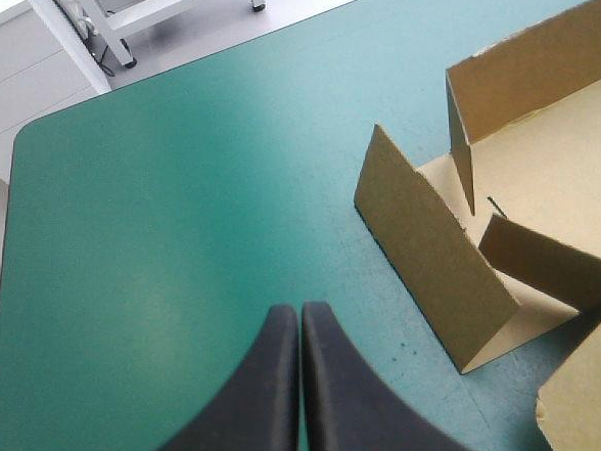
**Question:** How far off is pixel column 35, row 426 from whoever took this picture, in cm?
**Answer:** The camera is 45.5 cm from pixel column 35, row 426.

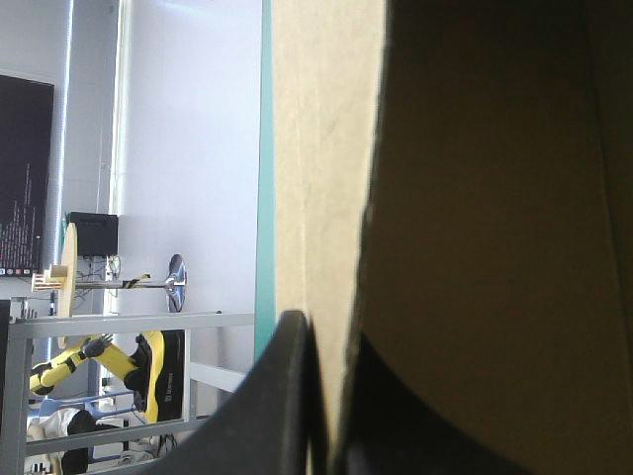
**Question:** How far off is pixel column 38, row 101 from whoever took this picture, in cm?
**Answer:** The camera is 395.1 cm from pixel column 38, row 101.

